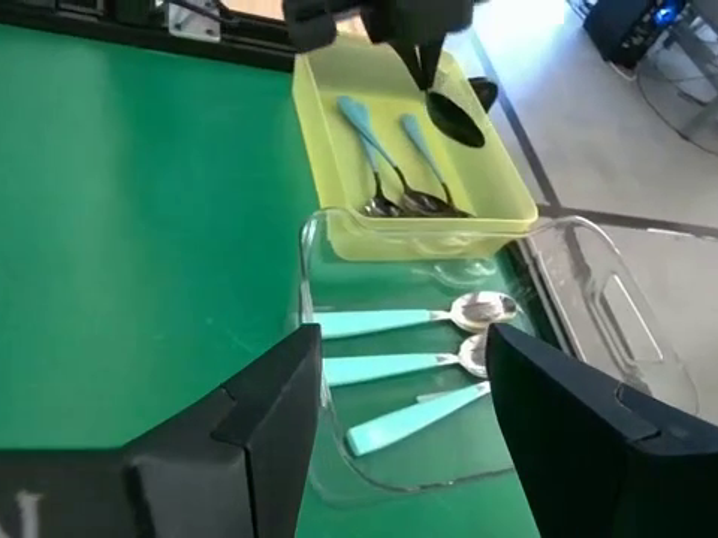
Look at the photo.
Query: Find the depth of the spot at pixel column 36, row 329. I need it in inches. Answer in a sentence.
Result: Measured from the camera, the spot at pixel column 36, row 329 is 12.3 inches away.
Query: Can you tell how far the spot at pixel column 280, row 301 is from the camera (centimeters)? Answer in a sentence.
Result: The distance between the lens and the spot at pixel column 280, row 301 is 37.9 centimeters.
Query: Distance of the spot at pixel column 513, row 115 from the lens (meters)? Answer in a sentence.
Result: The spot at pixel column 513, row 115 lies at roughly 2.287 meters from the camera.
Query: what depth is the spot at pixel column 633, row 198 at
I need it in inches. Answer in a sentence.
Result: In this image, the depth of the spot at pixel column 633, row 198 is roughly 87.1 inches.
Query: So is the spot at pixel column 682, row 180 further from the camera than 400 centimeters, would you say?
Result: nope
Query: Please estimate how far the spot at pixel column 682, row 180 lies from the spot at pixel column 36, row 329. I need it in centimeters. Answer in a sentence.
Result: The direct distance between the spot at pixel column 682, row 180 and the spot at pixel column 36, row 329 works out to 289.5 centimeters.
